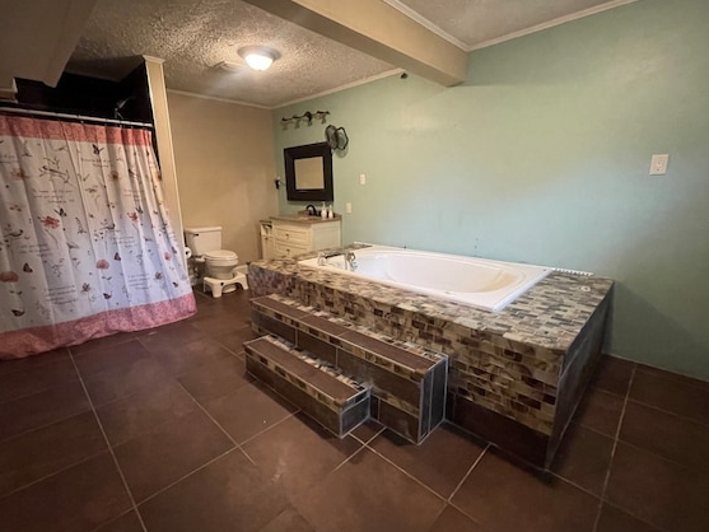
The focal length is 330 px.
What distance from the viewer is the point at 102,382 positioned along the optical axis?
1.98 metres

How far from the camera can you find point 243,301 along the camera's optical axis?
11.3 ft

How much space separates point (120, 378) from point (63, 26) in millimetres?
1987

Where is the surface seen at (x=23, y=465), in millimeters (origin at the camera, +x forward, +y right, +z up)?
(1381, -1411, -850)

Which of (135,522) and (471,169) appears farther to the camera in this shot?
(471,169)

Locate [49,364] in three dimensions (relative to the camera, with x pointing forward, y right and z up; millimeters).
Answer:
(2178, -2041, -661)

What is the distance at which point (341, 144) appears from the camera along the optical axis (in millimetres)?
3605

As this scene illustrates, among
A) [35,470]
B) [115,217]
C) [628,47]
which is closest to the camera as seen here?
[35,470]

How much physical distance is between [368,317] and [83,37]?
2664 mm

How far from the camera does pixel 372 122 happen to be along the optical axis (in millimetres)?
3316

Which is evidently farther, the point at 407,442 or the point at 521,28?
the point at 521,28

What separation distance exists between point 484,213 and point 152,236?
2.78m

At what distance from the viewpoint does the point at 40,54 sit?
203 cm

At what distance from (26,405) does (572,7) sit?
151 inches

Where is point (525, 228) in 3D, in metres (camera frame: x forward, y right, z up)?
(2.48, 1.27, 0.28)

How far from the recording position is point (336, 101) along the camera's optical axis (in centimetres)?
360

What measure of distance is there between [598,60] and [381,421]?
8.10 ft

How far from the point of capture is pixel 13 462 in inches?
54.8

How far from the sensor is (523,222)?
8.12 ft

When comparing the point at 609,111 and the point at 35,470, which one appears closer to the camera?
the point at 35,470

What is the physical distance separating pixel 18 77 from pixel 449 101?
3290 mm

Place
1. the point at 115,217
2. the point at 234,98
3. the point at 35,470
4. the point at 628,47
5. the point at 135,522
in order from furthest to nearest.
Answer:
1. the point at 234,98
2. the point at 115,217
3. the point at 628,47
4. the point at 35,470
5. the point at 135,522

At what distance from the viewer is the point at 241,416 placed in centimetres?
167
